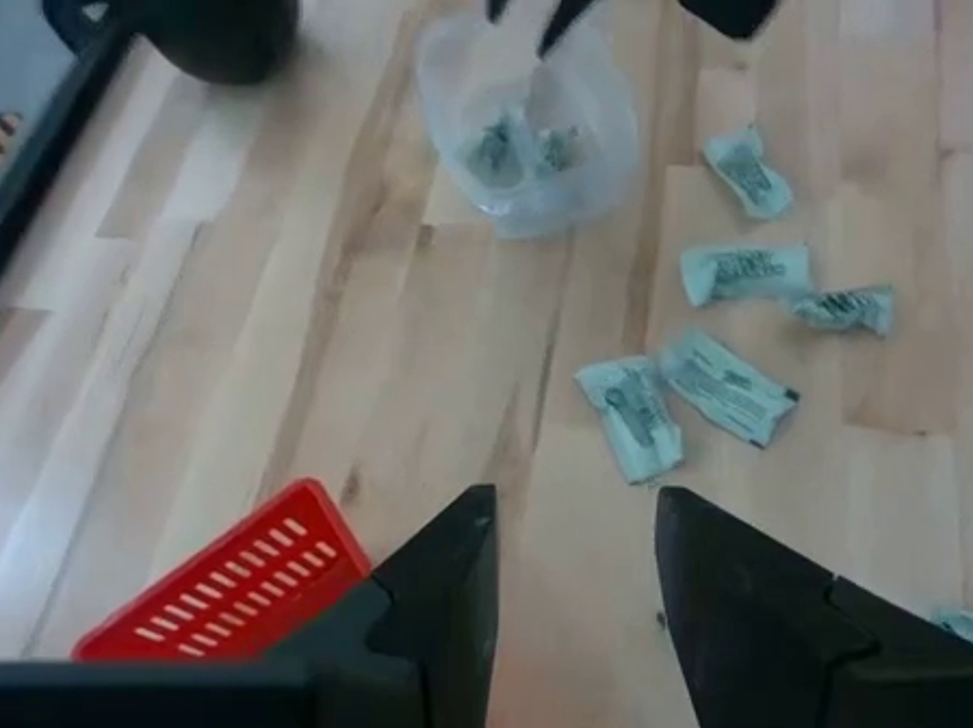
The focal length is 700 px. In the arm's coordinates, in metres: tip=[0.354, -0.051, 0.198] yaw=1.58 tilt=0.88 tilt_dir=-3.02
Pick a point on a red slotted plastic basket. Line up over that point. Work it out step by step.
Red slotted plastic basket: at (245, 592)
Where the gripper would land: (608, 685)
Offset right in the image ≈ -0.148 m
Offset up in the image ≈ 0.036 m
Image right, in the arm's axes = (cos(yaw), sin(yaw)) = (cos(1.58), sin(1.58)) = (-0.009, 1.000)
Image up, in the arm's axes = (-sin(yaw), cos(yaw)) = (-1.000, -0.009)
Move = offset right * image right + offset up * image up = -0.148 * (-0.009, 1.000) + 0.036 * (-1.000, -0.009) = (-0.035, -0.148) m
Target = tip + move = (0.354, -0.051) + (-0.035, -0.148) = (0.319, -0.199) m
Length of the move = sqrt((-0.035)^2 + (-0.148)^2) = 0.152 m
Lined up before moving (within 0.02 m)? 0.152 >= 0.02, so no
